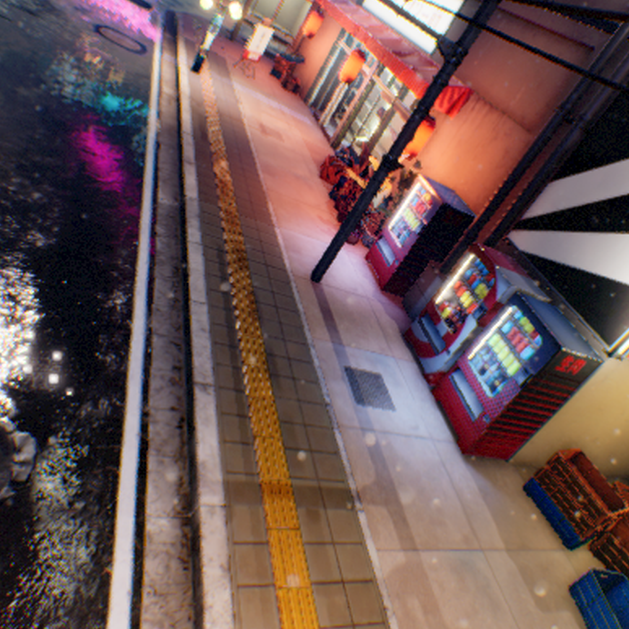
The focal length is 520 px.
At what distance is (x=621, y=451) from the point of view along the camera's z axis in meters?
8.28

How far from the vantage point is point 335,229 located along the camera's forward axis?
10908mm

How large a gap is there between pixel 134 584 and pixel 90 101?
29.6 feet

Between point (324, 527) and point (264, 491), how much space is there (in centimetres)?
67

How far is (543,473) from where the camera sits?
7.01 meters

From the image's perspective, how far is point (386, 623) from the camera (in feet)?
15.8

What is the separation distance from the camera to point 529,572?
610 cm

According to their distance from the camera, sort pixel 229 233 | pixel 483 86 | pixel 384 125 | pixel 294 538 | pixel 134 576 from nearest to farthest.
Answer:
pixel 134 576 < pixel 294 538 < pixel 229 233 < pixel 483 86 < pixel 384 125

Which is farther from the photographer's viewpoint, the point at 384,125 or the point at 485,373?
the point at 384,125

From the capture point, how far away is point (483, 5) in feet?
20.7

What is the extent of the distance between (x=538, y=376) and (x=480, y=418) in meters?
1.04

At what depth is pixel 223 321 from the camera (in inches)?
269

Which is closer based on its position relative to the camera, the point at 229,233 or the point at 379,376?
the point at 379,376

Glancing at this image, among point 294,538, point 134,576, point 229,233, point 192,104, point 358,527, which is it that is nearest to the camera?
point 134,576

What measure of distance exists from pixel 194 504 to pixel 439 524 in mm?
2760

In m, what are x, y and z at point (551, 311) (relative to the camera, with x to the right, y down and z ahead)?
(3.33, -0.06, 6.99)

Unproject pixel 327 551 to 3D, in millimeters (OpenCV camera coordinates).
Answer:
(151, 2145, 5055)

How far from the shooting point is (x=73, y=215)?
288 inches

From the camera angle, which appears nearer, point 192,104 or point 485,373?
point 485,373

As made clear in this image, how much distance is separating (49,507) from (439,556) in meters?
3.71

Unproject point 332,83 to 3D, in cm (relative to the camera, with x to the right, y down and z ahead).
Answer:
(64, -795, 1713)

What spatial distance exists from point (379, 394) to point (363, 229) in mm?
4825

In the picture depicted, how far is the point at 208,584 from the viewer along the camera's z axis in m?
4.36
